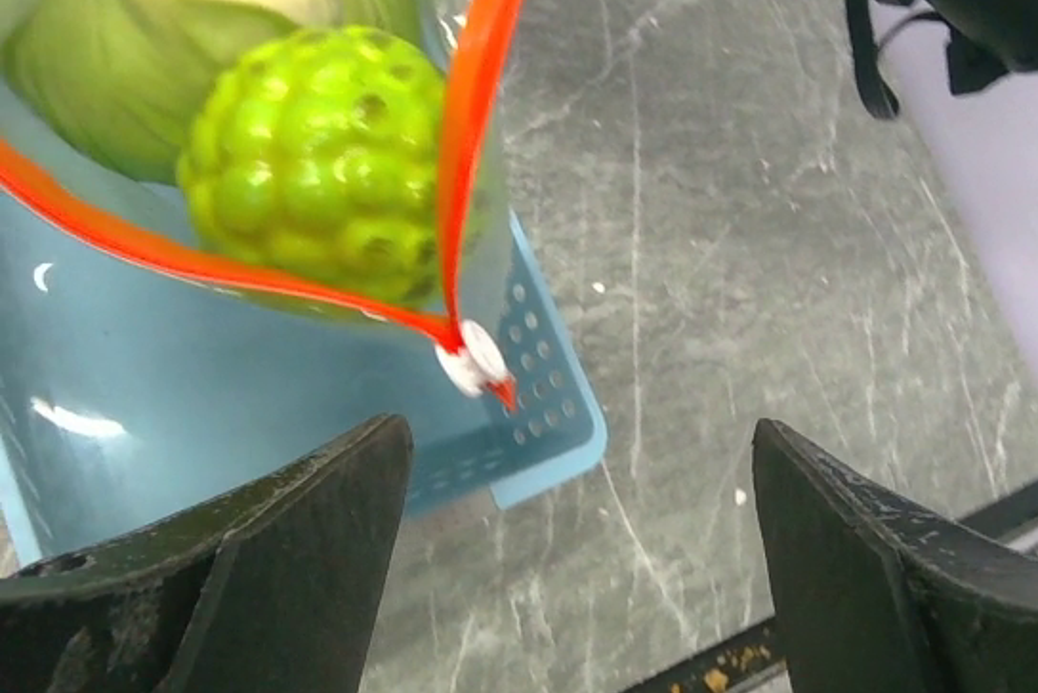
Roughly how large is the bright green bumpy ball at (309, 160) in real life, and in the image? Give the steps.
Physical span: about 6.1 cm
Opposite edges: (306, 278), (313, 30)
Apparent span = sqrt((313 - 306)^2 + (278 - 30)^2) = 248 px
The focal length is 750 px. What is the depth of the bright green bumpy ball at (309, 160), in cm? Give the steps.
Depth = focal length * physical span / apparent span = 750 * 6.1 / 248 = 18.4 cm
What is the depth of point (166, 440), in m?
0.312
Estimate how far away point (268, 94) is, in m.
0.173
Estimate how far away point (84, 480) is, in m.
0.291
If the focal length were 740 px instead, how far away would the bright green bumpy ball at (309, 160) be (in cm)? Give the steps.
Depth = focal length * physical span / apparent span = 740 * 6.1 / 248 = 18.2 cm
